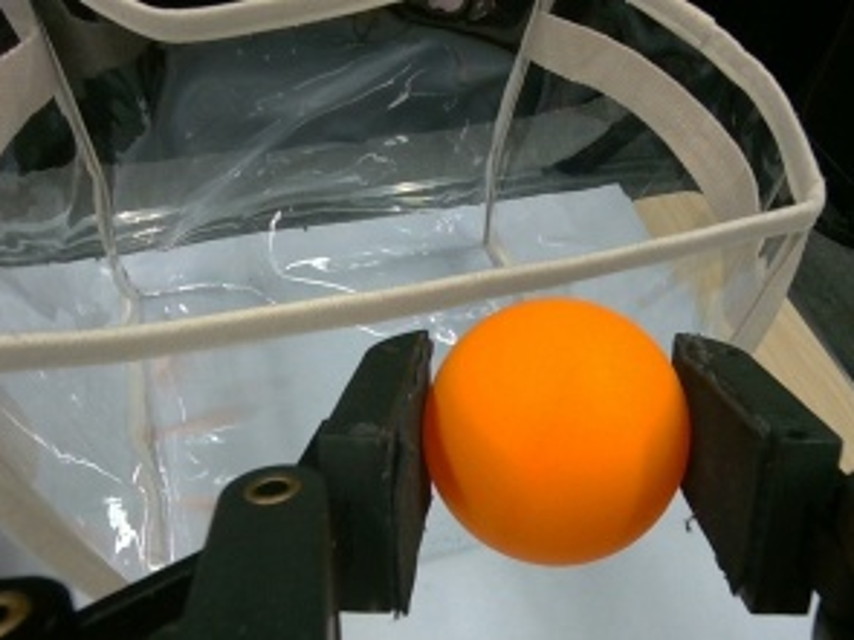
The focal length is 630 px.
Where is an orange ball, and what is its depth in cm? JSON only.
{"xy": [557, 409], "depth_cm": 8.6}
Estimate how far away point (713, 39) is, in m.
0.251
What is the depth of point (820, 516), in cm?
7.4
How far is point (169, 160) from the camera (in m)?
0.297
